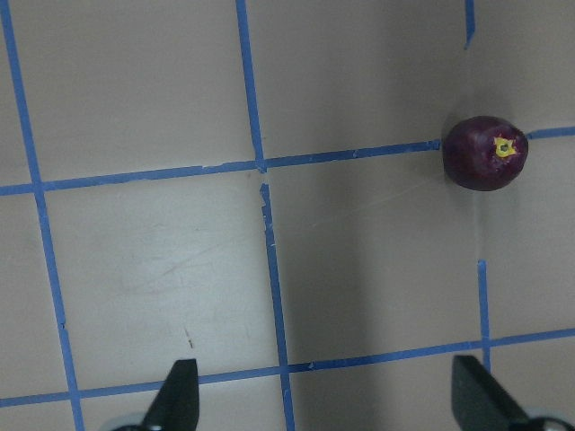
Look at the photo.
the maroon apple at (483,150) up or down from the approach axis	up
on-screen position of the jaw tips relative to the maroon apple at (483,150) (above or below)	below
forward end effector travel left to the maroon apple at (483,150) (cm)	24.7
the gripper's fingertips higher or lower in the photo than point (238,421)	higher
